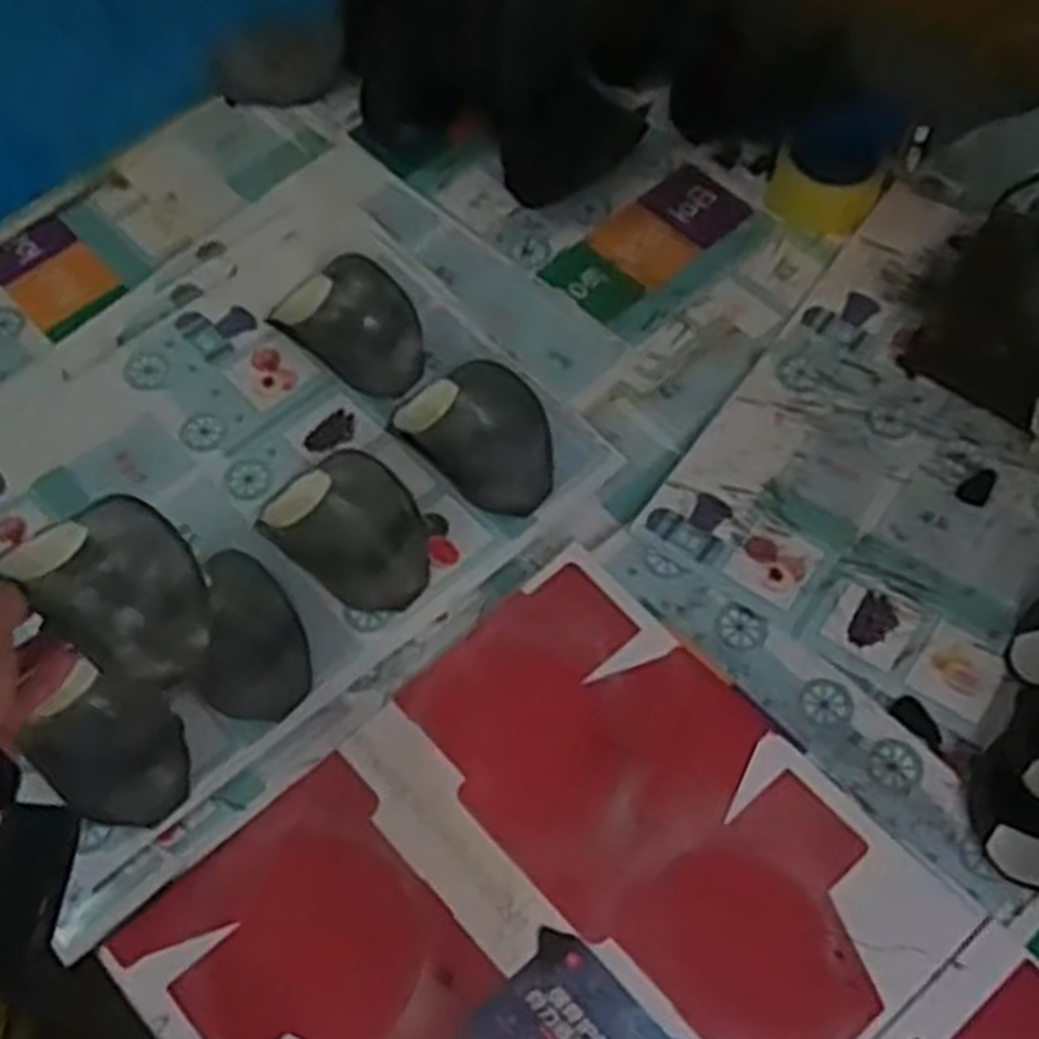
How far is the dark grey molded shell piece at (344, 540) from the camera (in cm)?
86.7
